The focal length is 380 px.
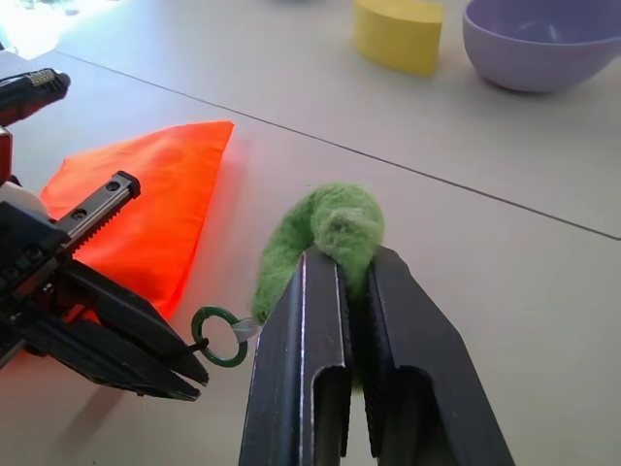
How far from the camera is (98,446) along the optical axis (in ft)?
0.583

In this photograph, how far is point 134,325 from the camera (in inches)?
5.94

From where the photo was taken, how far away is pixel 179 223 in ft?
0.782

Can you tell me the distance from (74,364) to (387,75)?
14.00 inches

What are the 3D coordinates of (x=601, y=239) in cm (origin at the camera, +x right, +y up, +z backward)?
(17.4, -0.4, -22.6)

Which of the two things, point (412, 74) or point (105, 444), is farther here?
point (412, 74)

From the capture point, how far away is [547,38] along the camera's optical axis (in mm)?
362

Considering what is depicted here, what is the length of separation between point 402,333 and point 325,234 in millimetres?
26

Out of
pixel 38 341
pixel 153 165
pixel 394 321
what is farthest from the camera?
pixel 153 165

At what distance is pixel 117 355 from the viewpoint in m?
0.142

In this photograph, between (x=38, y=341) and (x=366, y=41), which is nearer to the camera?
(x=38, y=341)

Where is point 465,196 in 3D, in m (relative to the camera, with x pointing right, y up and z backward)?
(0.107, 0.024, -0.260)

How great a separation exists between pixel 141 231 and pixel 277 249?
151 mm

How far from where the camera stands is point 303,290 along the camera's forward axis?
0.069 meters

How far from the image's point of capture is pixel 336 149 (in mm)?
308

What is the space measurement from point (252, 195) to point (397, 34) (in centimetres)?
22.1

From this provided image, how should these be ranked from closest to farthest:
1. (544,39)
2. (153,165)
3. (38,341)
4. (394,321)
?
(394,321), (38,341), (153,165), (544,39)

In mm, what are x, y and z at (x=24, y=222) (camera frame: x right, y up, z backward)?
(-105, 4, -142)

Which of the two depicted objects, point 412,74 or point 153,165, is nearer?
point 153,165

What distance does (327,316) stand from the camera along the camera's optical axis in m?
0.064

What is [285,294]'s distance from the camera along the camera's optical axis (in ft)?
0.232

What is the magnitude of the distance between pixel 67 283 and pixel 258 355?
0.401 feet

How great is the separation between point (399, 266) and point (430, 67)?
0.363 metres
